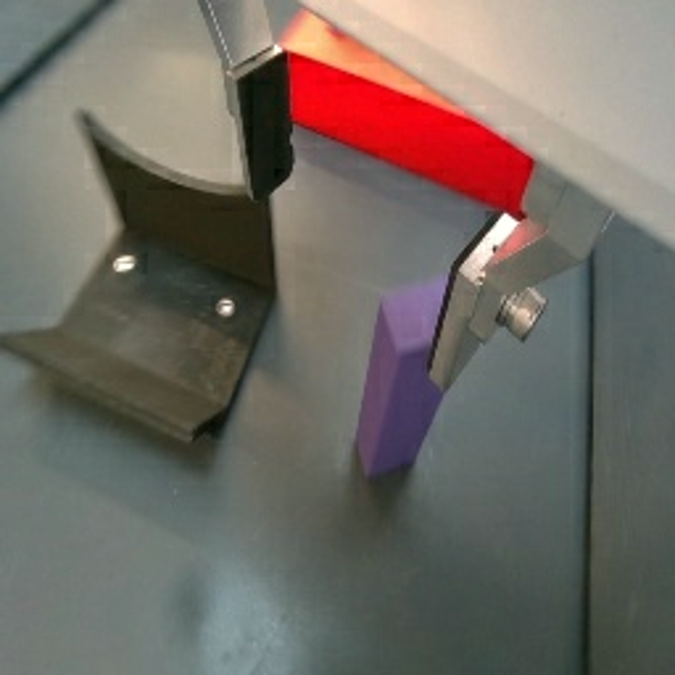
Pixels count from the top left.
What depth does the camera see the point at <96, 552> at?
around 21.1 cm
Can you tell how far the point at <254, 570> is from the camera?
around 21.1 cm
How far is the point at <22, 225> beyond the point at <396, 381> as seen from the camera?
around 13.7 cm
